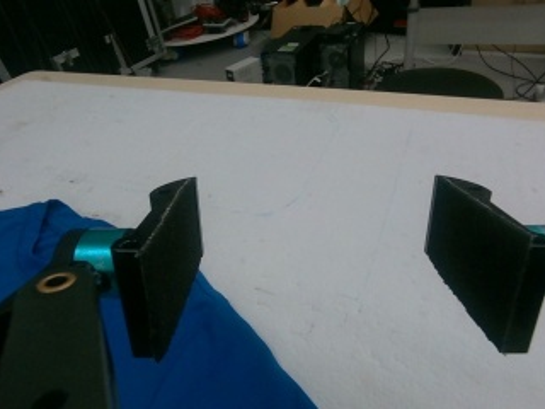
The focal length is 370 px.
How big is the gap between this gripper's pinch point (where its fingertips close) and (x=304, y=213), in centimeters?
17.6

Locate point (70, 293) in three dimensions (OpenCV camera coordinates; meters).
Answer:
(-0.034, 0.015, 0.062)

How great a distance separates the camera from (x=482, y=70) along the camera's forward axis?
196.9cm

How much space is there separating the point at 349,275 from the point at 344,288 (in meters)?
0.011

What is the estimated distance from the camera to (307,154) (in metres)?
0.351

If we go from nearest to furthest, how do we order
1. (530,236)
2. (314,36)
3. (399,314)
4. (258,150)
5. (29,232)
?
(530,236), (399,314), (29,232), (258,150), (314,36)

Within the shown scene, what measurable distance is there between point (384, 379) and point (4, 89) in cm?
74.8

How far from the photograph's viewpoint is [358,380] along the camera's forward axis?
18.6cm

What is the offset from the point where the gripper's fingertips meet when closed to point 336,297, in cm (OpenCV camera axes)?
(2.9, 5.0, 11.3)

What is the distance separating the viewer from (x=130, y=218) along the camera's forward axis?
1.024 feet

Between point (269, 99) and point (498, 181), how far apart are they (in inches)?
10.66

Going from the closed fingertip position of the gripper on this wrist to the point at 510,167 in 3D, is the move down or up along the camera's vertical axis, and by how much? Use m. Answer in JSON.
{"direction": "up", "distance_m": 0.036}

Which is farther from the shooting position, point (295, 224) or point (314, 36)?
point (314, 36)

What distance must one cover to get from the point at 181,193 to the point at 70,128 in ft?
1.490

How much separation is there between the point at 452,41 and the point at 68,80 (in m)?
1.468

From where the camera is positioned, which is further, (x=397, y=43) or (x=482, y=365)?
(x=397, y=43)

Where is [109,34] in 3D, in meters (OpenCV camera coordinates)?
(-0.929, -0.969, 2.113)

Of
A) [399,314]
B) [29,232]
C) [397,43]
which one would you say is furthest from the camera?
[397,43]

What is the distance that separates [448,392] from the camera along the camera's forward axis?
0.176 metres

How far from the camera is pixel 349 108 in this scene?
1.344 ft

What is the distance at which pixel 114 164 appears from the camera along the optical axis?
38.5cm

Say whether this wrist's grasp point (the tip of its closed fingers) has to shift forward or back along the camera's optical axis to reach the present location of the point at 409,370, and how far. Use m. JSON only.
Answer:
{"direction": "forward", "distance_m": 0.074}

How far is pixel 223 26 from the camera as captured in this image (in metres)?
2.722

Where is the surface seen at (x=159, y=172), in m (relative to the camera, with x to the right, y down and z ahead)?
(-0.110, -0.031, 0.360)

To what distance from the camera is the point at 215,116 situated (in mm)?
441

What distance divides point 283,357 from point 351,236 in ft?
0.328

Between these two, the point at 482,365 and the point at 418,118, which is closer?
the point at 482,365
